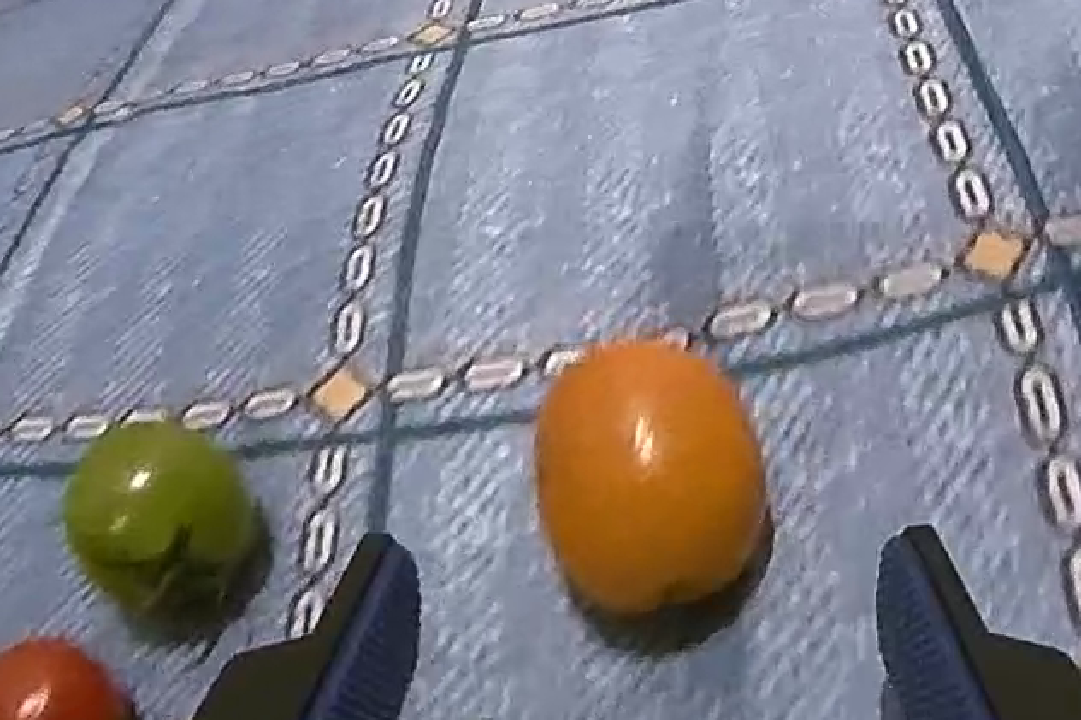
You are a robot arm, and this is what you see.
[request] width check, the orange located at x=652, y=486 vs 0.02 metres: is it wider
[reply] Yes.
